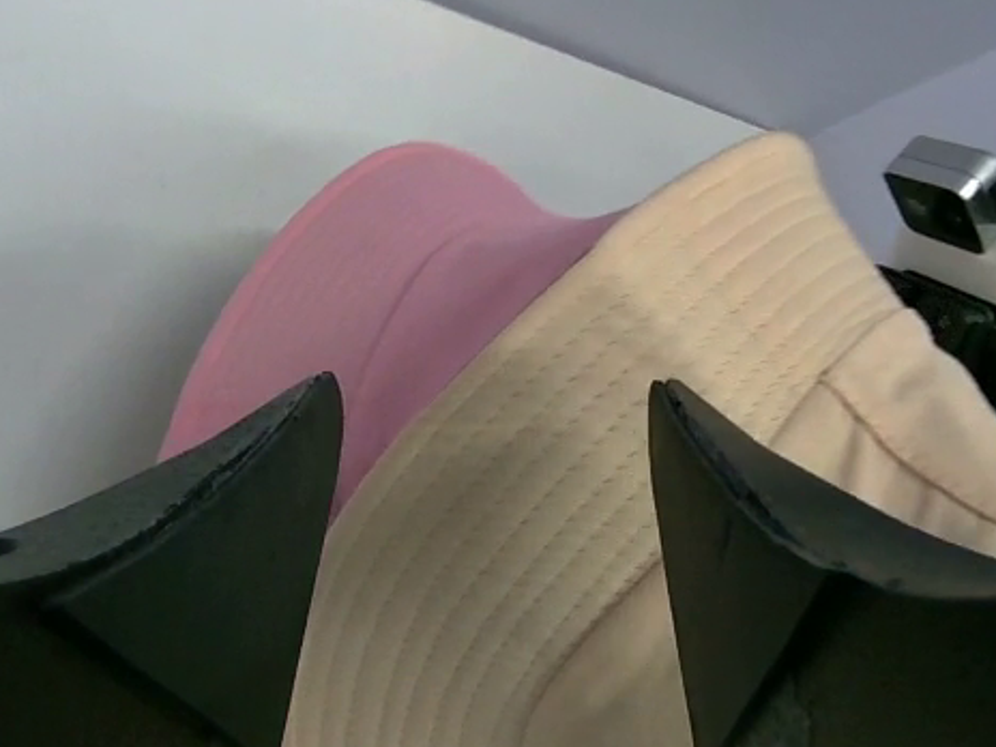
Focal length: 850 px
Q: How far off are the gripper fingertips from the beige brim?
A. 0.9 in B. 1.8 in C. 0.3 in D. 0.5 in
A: B
